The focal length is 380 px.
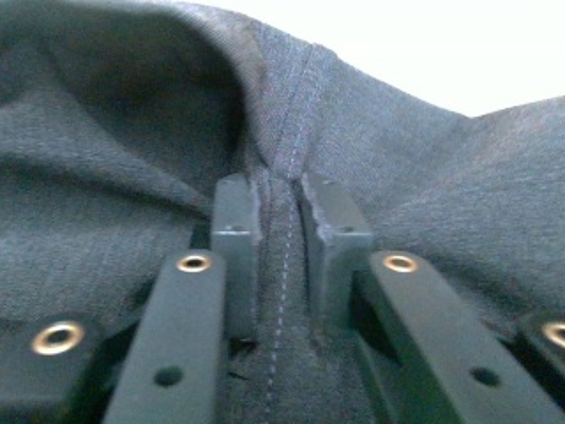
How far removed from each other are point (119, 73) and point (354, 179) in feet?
0.285

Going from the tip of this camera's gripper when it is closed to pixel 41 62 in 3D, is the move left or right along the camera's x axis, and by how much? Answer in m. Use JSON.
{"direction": "left", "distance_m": 0.076}

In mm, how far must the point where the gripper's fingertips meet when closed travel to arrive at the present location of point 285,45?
60

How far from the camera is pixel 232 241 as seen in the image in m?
0.082

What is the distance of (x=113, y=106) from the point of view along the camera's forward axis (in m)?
0.123

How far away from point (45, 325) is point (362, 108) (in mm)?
119

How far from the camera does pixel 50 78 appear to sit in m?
0.113

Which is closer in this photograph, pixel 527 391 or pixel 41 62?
pixel 527 391

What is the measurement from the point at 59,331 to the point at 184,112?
0.288ft

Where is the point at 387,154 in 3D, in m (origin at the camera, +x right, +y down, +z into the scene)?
(0.037, -0.021, 0.141)

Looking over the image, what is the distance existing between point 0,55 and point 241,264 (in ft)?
0.338

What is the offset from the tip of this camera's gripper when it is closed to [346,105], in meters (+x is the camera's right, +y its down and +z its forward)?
(0.022, -0.040, 0.025)

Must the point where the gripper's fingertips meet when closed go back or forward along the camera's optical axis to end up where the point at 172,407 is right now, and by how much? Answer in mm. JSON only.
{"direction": "back", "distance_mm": 67}

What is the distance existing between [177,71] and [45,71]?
41mm

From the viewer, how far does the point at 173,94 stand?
12.9cm

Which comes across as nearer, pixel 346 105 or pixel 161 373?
pixel 161 373

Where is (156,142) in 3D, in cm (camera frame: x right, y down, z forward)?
(-4.1, -2.3, 12.1)

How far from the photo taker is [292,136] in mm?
119

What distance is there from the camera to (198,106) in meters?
0.129

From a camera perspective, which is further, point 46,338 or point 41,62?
point 41,62

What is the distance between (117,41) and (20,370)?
103 millimetres

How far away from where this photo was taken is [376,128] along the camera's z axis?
0.463 feet

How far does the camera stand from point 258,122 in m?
0.116

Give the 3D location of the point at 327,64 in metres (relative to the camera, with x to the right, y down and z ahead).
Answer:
(0.015, -0.050, 0.132)

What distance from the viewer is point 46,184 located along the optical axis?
3.92 inches
